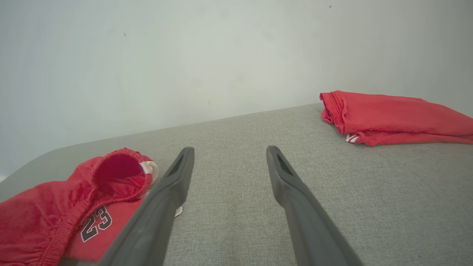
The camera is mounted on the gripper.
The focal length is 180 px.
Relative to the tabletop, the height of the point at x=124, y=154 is 7.4 cm.
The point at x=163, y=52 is 13.9 cm above the tabletop.
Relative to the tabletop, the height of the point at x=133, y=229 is 13.9 cm.
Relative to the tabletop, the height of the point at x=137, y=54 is 14.8 cm.
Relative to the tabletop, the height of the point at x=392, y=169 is 0.0 cm.
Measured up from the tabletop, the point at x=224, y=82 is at 2.6 cm.
